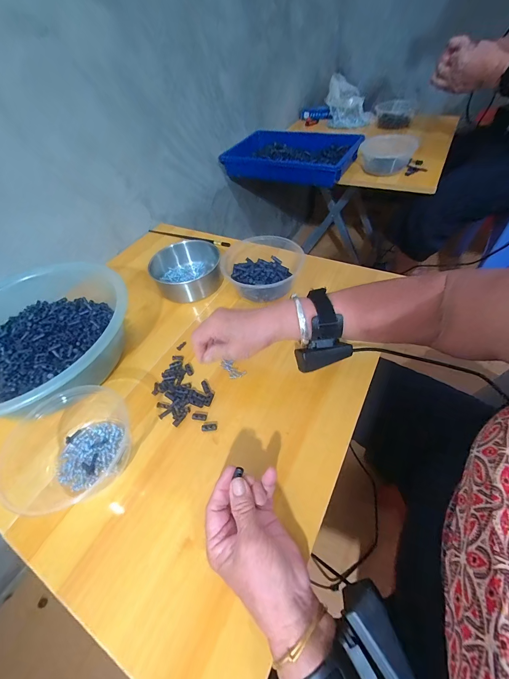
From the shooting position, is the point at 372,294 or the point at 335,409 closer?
the point at 372,294

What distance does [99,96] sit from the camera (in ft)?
1.590

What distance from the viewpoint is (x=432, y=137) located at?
73.9cm

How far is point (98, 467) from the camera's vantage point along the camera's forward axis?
33.1 cm

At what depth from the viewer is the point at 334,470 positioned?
313mm

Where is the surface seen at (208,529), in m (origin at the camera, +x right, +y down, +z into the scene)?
(-0.040, 0.169, 0.250)

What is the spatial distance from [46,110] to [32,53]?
6.3 cm

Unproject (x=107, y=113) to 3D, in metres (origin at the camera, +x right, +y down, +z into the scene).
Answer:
(-0.263, -0.404, 0.504)

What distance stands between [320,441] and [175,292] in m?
0.353

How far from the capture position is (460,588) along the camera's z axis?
0.195m

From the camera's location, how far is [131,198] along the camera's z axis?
0.604 meters

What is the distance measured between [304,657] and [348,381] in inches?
10.28

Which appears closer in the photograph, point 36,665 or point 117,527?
point 117,527

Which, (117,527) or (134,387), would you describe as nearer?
(117,527)

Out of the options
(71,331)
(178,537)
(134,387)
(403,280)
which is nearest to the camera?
(178,537)

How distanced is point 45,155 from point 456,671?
749 mm

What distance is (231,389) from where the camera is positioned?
15.18 inches

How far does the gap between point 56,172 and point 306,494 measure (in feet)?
2.064

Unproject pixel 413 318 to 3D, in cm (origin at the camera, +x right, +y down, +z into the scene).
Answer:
(17.3, -2.3, 30.6)

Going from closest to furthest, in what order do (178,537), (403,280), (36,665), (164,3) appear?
(178,537) < (403,280) < (164,3) < (36,665)

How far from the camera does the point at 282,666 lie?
199mm

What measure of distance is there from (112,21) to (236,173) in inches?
15.03

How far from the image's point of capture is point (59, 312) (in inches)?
18.46
